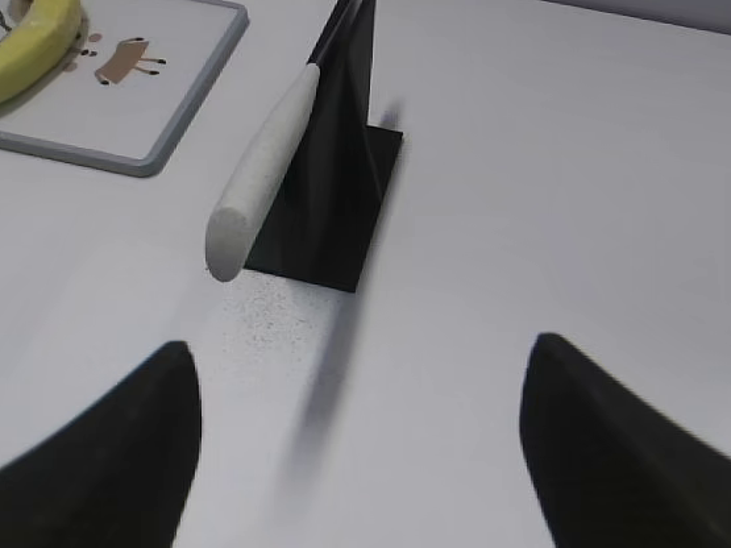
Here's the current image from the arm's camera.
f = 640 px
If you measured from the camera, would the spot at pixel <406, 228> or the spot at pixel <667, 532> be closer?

spot at pixel <667, 532>

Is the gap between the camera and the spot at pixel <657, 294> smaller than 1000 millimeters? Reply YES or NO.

YES

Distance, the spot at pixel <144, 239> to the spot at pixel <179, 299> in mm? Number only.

56

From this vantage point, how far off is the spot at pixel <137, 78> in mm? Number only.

515

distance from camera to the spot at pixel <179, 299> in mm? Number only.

403

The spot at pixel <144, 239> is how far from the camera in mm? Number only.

430

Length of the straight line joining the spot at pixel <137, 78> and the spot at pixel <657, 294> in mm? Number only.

419

